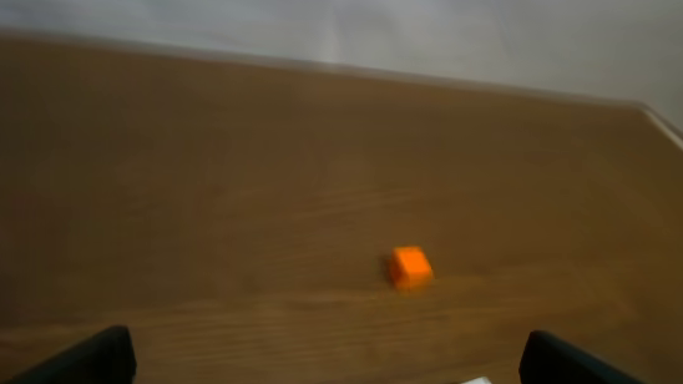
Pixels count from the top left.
> What's the depth to the spot at [296, 196] in cm?
The spot at [296, 196] sits about 40.3 cm away.
> farther from camera: the spot at [332, 124] or the spot at [259, 244]?
The spot at [332, 124] is further.
> In terms of distance to the camera, which is greater: the spot at [474, 377] or the spot at [317, 79]?
That's the spot at [317, 79].
